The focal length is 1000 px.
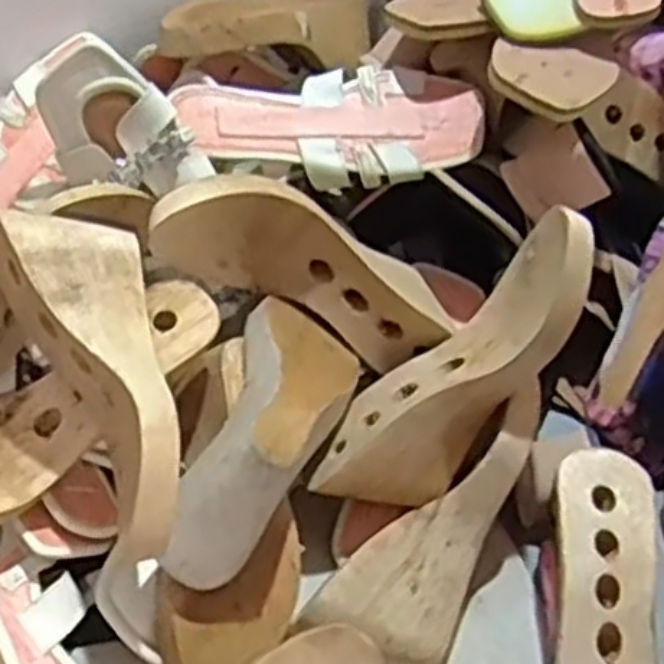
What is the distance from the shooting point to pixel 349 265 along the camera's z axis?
2.181ft

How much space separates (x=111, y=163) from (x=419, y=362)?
247mm

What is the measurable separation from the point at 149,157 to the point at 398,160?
0.580 ft

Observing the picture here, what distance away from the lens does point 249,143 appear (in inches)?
28.15

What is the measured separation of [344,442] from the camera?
0.651m

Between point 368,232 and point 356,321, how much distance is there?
0.186 m

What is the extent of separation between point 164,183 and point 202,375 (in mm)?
133

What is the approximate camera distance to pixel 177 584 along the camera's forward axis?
575mm

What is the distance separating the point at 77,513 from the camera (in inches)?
24.94

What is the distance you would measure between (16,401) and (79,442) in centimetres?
4.9

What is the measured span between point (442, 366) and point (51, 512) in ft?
0.863

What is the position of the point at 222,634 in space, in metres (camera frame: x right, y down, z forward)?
(-0.064, 0.176, 0.582)

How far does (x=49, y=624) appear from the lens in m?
0.595

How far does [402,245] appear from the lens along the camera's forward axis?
83.8 cm

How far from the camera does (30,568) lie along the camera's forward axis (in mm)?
611

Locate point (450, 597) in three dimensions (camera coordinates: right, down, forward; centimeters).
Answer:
(7.1, 16.0, 60.9)

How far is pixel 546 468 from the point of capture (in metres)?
0.676

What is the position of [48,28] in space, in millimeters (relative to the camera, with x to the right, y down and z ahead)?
(-205, -220, 712)
